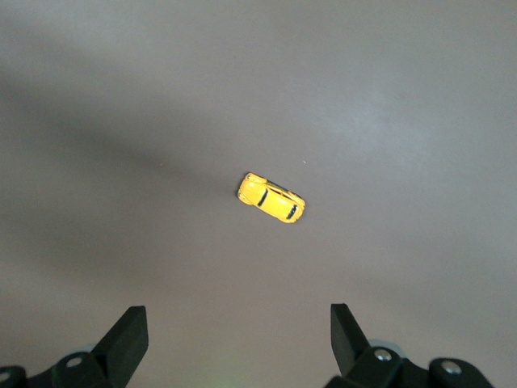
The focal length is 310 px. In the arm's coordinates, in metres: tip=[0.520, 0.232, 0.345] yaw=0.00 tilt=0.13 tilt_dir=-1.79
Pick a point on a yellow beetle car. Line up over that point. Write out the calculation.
Yellow beetle car: at (257, 191)
Where the gripper would land: (256, 187)
Error right in the image ≈ 0.000 m
Error up in the image ≈ -0.007 m
Image right, in the arm's axes = (cos(yaw), sin(yaw)) = (cos(0.00), sin(0.00)) = (1.000, 0.000)
Image up, in the arm's axes = (-sin(yaw), cos(yaw)) = (0.000, 1.000)
Move = error right × image right + error up × image up = 0.000 × (1.000, 0.000) + (-0.007) × (0.000, 1.000) = (0.000, -0.007) m
Target = tip + move = (0.520, 0.232) + (0.000, -0.007) = (0.520, 0.225) m
Distance to move = √(0.000² + (-0.007)²) = 0.007 m
Lined up before the move (within 0.02 m)? 0.007 < 0.02, so yes
